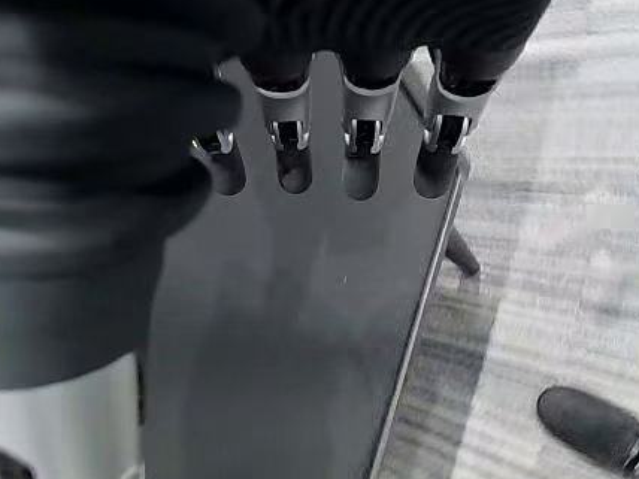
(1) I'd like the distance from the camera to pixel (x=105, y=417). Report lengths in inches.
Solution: 2.9 in
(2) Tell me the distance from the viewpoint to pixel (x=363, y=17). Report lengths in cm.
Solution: 8.4 cm
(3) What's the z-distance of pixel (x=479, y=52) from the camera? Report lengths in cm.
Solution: 9.8 cm
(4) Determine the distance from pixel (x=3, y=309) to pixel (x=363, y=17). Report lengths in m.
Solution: 0.071 m
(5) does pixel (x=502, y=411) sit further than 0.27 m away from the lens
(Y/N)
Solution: Y
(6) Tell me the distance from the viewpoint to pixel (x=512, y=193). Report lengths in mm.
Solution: 653 mm
